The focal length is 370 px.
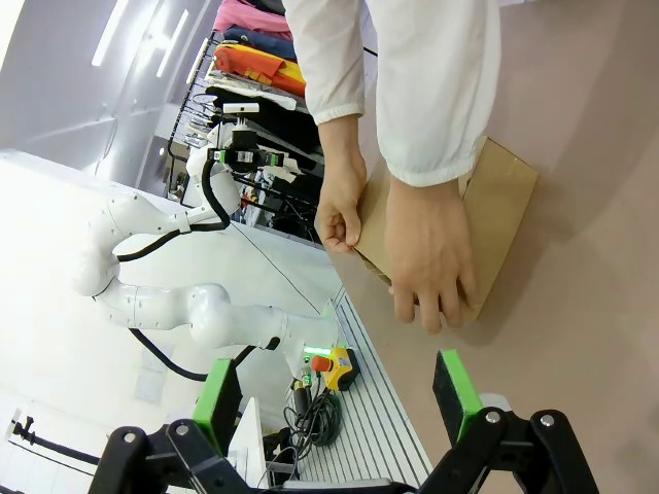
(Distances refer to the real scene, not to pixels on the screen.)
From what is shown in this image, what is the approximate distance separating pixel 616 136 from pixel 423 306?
10.05 inches

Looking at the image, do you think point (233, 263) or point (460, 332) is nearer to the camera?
point (460, 332)

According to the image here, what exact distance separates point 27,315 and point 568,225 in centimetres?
251.4

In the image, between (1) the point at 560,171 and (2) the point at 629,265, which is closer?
(2) the point at 629,265

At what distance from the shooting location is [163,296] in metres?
0.85

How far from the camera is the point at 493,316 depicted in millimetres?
368

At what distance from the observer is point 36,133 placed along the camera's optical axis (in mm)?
1948

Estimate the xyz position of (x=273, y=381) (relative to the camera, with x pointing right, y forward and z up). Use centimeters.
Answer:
(-36.3, 230.0, -80.9)

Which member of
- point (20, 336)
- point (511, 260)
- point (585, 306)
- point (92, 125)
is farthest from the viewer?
point (92, 125)

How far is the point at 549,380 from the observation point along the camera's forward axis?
278 millimetres

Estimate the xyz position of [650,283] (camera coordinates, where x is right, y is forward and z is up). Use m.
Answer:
(0.247, 0.212, -0.022)

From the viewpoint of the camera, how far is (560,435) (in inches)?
3.26

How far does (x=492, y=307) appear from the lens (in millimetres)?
373

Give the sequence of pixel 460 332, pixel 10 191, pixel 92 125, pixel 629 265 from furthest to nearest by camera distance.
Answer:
pixel 92 125
pixel 10 191
pixel 460 332
pixel 629 265

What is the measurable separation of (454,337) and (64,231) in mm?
1952

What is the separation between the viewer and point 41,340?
1794 mm

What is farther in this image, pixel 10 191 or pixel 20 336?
pixel 20 336

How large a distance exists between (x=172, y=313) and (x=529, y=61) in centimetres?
89.7

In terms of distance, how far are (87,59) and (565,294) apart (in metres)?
3.31

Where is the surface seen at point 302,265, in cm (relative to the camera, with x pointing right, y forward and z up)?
(-15.1, 203.8, -5.1)

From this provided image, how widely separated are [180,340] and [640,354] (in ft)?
7.40

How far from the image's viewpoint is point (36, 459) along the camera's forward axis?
1612mm

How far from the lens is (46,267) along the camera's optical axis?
5.385 ft
